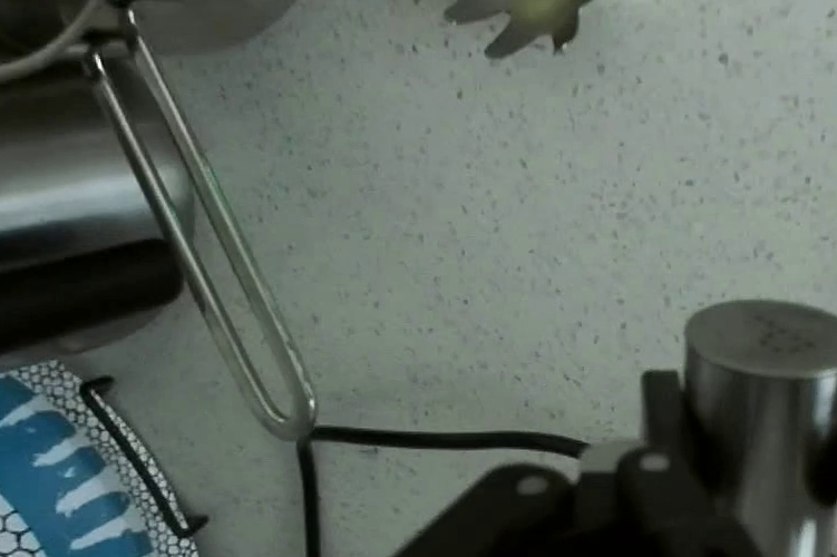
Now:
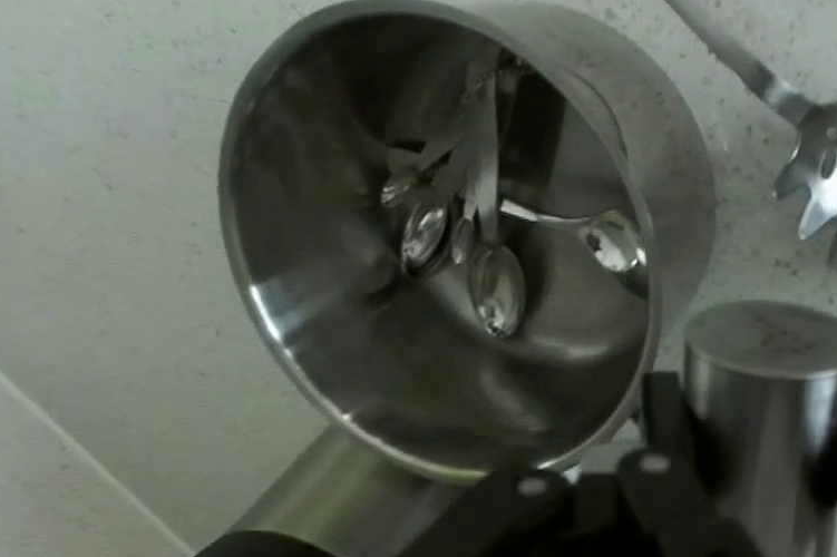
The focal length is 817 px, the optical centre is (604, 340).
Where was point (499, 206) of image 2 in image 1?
out of view
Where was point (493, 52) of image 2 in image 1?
out of view
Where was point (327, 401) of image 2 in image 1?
out of view
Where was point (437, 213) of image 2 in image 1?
out of view
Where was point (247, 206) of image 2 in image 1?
out of view
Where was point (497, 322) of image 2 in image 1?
out of view
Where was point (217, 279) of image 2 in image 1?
out of view
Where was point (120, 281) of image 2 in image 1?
out of view
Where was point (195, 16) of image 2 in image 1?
out of view
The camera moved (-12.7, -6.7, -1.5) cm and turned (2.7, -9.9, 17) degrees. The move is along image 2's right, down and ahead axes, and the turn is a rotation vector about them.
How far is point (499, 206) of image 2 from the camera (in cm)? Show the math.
Match in image 1: out of view, so can't triangulate
Depth ≈ 34.6 cm
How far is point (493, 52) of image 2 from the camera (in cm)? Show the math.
Match in image 1: out of view, so can't triangulate
Depth ≈ 31.1 cm
